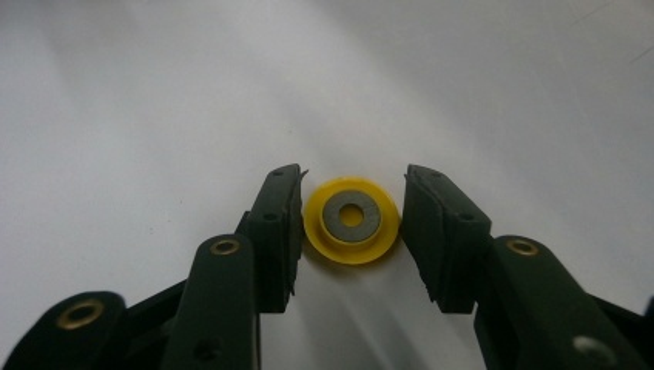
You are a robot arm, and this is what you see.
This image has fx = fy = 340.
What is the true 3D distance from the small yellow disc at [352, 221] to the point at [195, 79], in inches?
Close to 3.8 in.
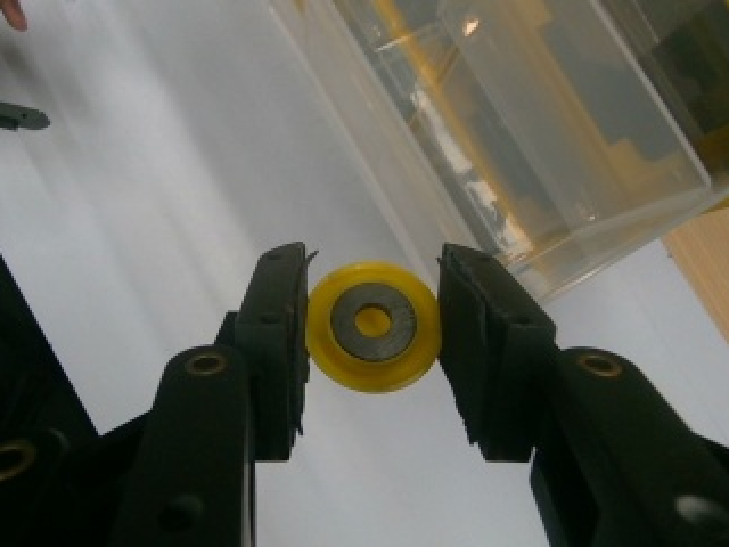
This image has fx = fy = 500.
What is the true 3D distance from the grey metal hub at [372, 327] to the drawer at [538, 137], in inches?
Close to 5.5 in.
